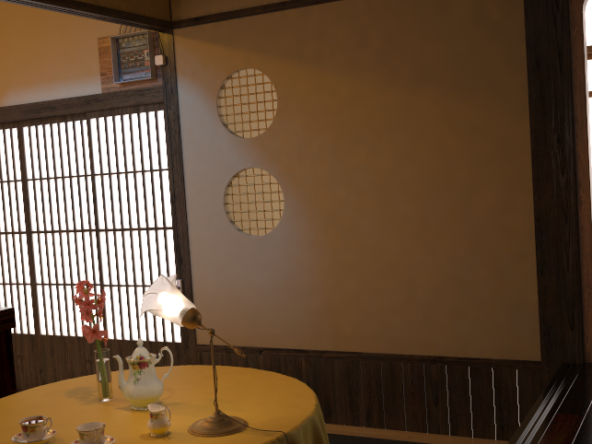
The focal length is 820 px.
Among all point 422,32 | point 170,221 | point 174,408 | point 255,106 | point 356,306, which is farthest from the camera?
point 170,221

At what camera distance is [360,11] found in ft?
14.9

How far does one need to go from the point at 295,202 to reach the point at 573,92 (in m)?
1.65

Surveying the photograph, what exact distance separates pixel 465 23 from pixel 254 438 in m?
2.65

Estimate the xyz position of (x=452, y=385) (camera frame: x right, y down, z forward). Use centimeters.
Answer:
(85, 89, 449)

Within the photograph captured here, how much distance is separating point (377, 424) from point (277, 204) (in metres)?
2.28

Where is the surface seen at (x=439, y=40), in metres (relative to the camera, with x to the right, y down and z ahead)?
(0.76, -0.97, 4.36)

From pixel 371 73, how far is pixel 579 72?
1093 millimetres

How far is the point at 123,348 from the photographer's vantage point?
5.53 metres

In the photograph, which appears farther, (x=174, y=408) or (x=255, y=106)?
(x=255, y=106)

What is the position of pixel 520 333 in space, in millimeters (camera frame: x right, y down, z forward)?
(1174, 585, 4305)

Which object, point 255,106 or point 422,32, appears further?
point 255,106

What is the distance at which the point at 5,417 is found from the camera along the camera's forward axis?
2.92m

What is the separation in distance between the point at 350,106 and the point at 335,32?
42 cm

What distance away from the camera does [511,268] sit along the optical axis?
4.29 m

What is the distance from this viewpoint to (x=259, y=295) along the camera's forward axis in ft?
16.4

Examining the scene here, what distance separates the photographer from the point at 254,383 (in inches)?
125

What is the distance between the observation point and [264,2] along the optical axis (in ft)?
15.8

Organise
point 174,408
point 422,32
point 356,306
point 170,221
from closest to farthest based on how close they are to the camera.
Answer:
1. point 174,408
2. point 422,32
3. point 356,306
4. point 170,221

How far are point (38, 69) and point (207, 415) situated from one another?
3.64 meters

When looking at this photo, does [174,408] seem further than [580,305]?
No

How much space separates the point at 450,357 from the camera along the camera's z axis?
4.48 metres

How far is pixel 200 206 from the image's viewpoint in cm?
513
